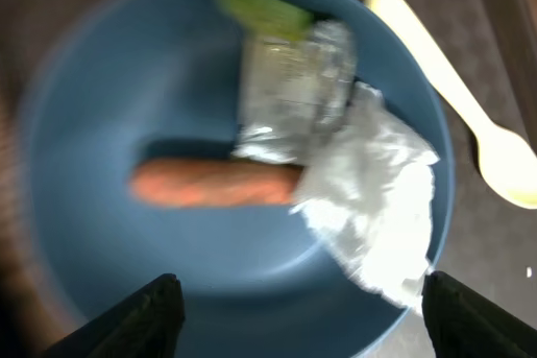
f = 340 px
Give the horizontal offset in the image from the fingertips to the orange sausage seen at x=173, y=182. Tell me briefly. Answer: Close to 6.4cm to the left.
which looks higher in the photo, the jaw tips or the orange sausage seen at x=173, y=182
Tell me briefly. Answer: In the photo, the orange sausage seen at x=173, y=182 appears higher than the jaw tips.
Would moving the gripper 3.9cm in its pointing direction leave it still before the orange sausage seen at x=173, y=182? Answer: Yes
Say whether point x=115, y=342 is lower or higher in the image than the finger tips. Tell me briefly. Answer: Point x=115, y=342 is lower in the image.
